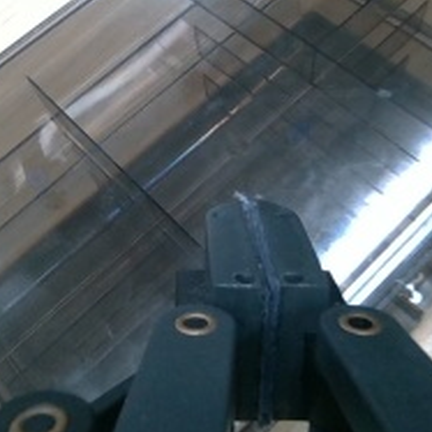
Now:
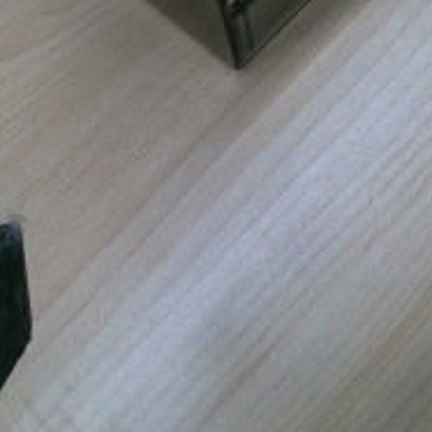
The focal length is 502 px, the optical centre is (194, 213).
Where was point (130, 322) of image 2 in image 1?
out of view
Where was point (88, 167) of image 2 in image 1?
out of view
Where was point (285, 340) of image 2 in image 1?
out of view
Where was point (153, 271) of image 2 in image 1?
out of view
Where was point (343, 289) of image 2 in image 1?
out of view
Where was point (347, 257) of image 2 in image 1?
out of view
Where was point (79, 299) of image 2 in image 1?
out of view
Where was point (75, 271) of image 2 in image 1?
out of view
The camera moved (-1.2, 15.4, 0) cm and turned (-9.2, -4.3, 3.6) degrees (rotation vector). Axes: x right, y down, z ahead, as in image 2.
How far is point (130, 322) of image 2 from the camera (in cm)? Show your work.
Match in image 1: out of view, so can't triangulate
Depth by eye ≈ 19.0 cm
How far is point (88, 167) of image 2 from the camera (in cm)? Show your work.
Match in image 1: out of view, so can't triangulate
Depth by eye ≈ 20.9 cm
